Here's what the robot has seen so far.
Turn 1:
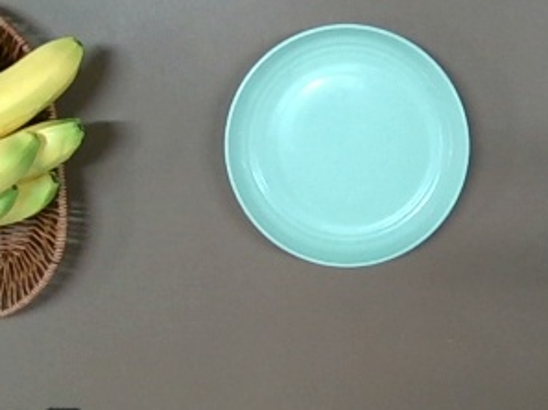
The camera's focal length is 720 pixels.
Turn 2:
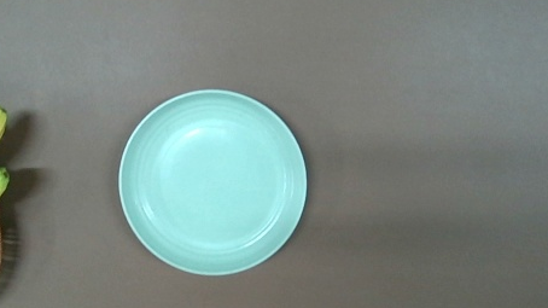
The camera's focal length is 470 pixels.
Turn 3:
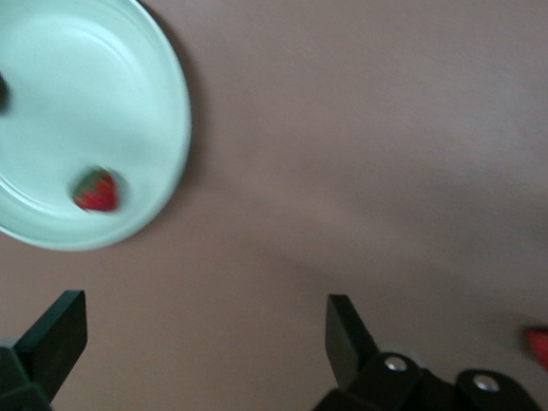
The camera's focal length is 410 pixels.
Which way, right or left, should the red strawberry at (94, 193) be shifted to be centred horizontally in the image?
right
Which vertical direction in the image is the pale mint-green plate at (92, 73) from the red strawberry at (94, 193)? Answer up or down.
up
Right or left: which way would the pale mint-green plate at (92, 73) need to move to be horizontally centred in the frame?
right
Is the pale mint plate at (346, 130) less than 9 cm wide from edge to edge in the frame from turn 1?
nope
